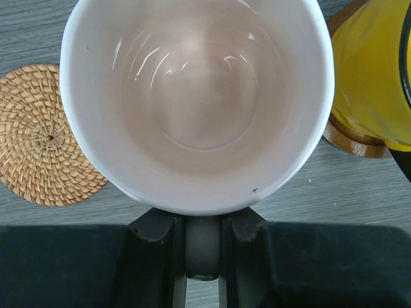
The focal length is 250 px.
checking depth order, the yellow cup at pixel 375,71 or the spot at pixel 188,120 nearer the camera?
yellow cup at pixel 375,71
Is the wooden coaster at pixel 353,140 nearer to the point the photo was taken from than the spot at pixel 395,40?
no
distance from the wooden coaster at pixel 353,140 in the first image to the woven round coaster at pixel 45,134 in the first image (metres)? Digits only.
0.223
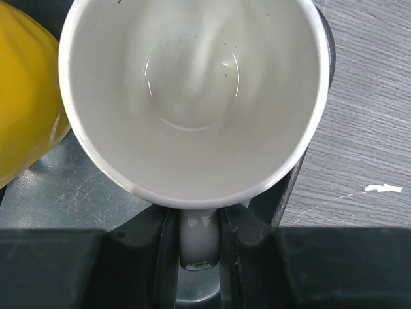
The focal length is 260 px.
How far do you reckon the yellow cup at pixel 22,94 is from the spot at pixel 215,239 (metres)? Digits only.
0.087
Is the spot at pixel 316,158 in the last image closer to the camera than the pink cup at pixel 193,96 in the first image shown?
no
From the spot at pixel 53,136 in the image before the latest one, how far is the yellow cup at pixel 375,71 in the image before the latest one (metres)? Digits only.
0.202
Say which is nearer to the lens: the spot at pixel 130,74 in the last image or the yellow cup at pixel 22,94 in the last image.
yellow cup at pixel 22,94 in the last image
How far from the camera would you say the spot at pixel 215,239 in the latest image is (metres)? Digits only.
0.103
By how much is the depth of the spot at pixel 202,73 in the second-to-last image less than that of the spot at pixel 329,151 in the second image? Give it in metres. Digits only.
0.034
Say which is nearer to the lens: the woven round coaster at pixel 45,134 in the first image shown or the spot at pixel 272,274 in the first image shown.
spot at pixel 272,274 in the first image shown
